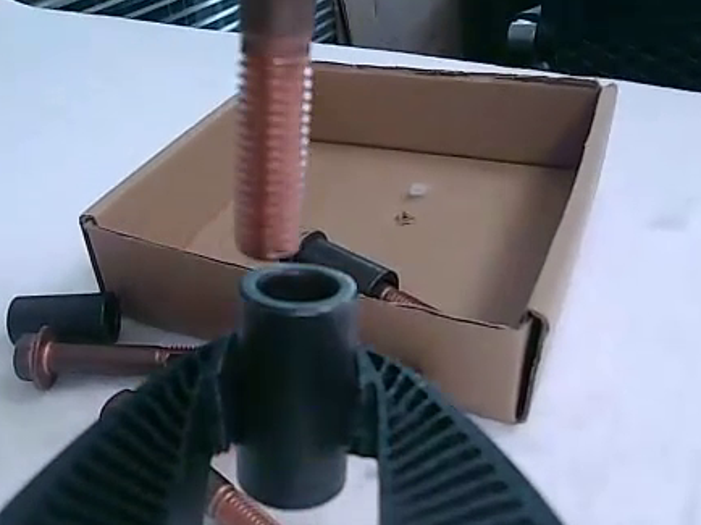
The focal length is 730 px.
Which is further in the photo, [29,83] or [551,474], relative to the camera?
[29,83]

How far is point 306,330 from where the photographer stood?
0.11 m

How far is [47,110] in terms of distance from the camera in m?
0.42

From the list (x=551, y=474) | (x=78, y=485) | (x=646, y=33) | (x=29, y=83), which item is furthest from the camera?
(x=646, y=33)

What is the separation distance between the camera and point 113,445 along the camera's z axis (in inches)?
3.92

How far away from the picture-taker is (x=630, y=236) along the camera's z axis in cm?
30.0

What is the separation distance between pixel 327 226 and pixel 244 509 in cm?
14.6

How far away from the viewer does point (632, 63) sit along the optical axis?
0.70 m

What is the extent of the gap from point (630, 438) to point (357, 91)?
20.8 centimetres

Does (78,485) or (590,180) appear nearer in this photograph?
(78,485)

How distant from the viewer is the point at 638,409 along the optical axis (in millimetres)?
222

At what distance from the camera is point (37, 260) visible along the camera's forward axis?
288mm

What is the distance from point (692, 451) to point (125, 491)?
173mm

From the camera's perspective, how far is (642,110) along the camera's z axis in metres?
0.40

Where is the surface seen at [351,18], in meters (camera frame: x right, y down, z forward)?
(0.001, -0.336, 0.999)

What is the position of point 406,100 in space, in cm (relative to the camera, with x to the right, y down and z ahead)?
(2.6, -7.7, 34.6)

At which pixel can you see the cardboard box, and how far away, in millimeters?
(493,333), 195 millimeters

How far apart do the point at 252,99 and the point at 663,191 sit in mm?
279
